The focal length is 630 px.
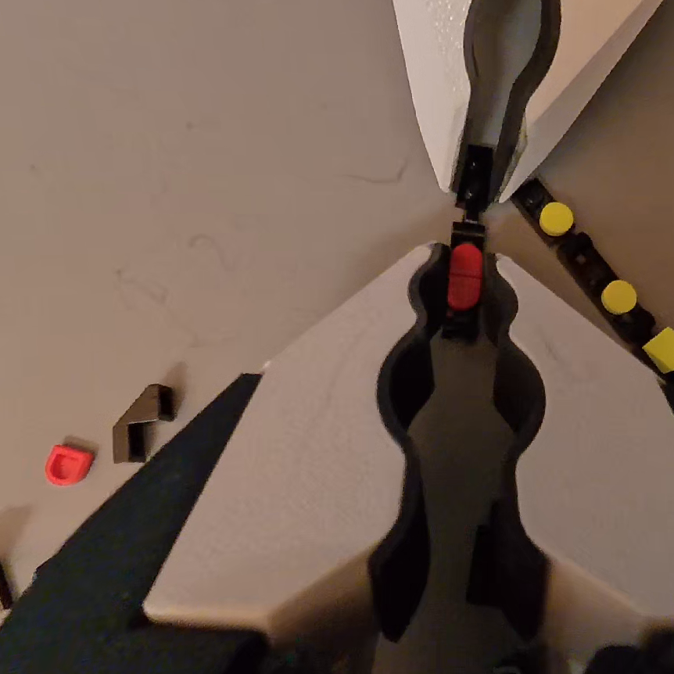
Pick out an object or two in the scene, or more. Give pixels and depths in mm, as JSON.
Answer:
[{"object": "red tile", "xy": [464, 278], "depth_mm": 146}]

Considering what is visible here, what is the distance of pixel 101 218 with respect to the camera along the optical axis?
0.165 meters

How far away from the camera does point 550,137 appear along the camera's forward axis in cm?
13.5

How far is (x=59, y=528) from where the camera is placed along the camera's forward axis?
0.152 metres

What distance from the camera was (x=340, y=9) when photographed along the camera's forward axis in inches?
6.65

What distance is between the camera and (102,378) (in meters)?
0.157

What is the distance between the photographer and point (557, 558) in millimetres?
66

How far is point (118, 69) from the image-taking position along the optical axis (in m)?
0.173
